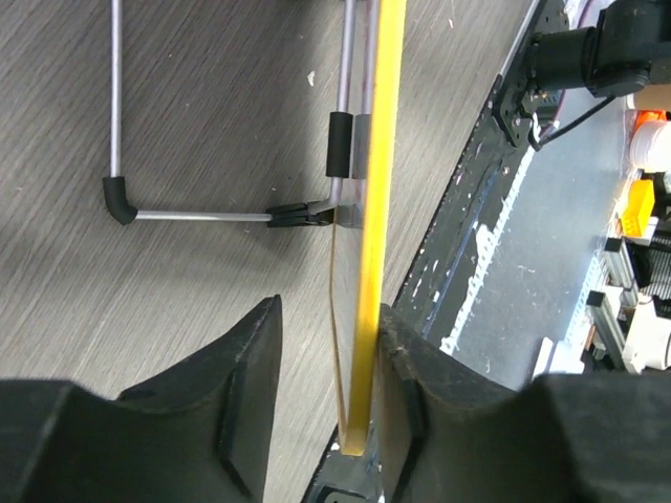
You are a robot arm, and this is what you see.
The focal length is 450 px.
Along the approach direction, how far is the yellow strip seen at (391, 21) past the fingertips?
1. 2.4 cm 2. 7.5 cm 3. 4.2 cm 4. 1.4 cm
1
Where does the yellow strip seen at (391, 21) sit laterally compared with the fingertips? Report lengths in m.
Right 0.016 m
